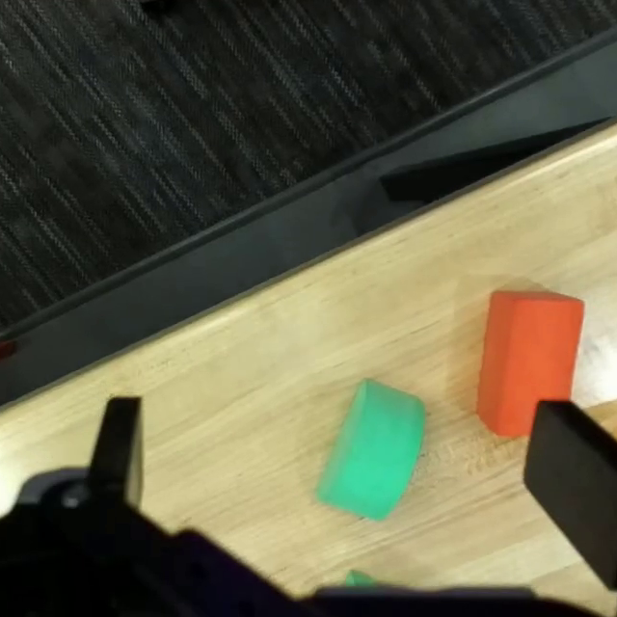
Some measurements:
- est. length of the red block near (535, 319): 3.0 in
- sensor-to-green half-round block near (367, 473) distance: 15.4 in
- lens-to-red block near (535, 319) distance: 14.6 in
